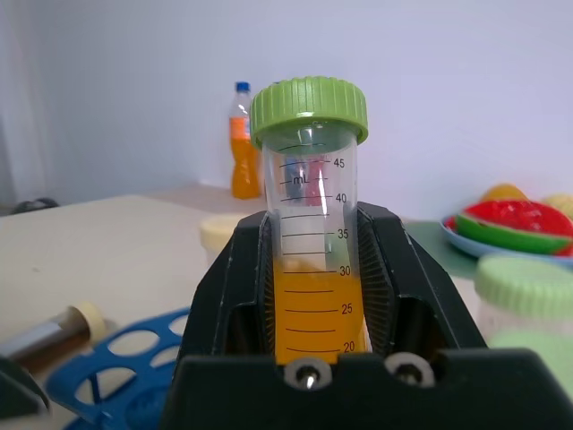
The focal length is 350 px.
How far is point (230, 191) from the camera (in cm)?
84.3
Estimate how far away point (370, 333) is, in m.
0.08
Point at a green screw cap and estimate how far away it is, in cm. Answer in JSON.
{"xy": [317, 98], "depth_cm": 8.4}
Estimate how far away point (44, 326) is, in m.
0.24
